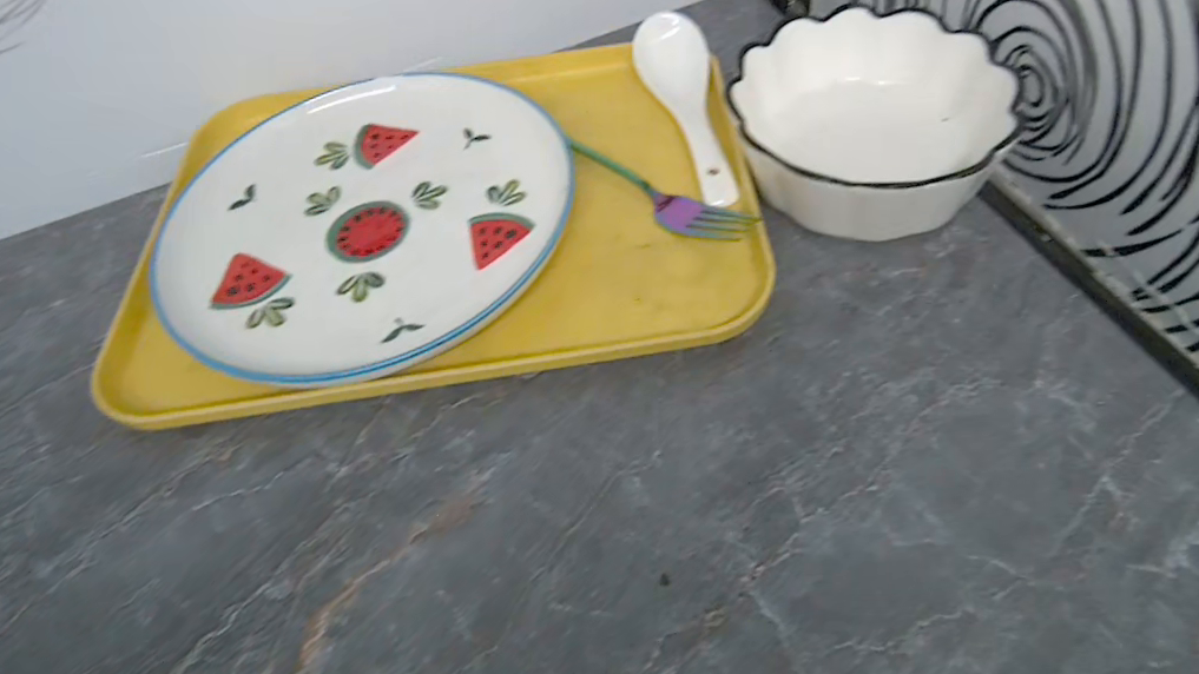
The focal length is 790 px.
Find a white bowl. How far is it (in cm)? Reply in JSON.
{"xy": [875, 105], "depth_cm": 43.3}
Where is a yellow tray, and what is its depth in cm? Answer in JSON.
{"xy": [632, 291], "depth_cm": 36.9}
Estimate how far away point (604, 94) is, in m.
0.467
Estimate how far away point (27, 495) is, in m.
0.331
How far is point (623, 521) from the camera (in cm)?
30.3
